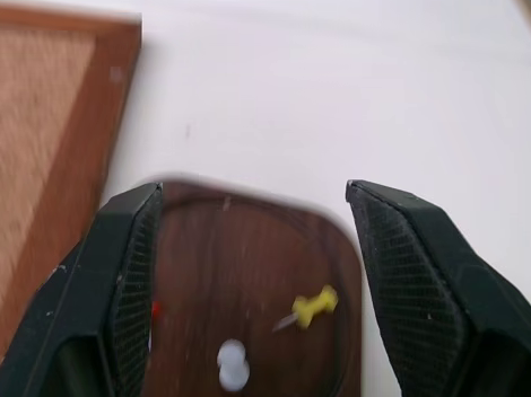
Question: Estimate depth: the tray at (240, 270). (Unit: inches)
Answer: 6 in

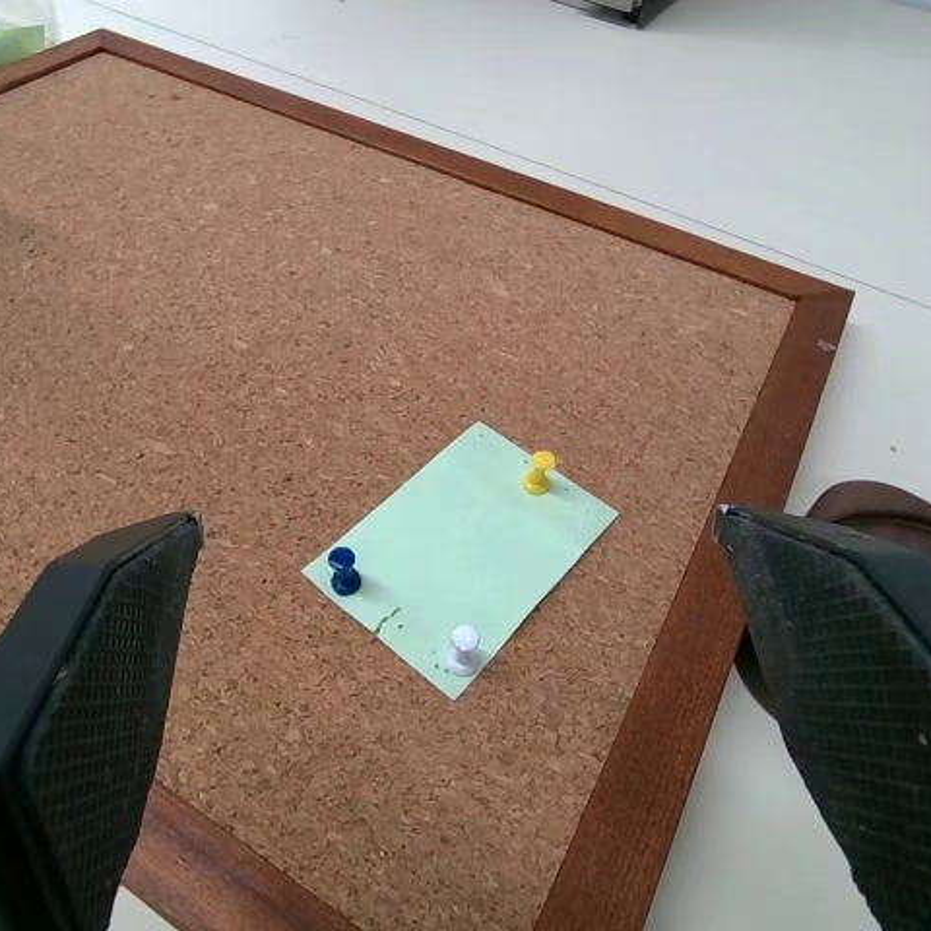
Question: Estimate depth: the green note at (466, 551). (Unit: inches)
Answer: 8 in

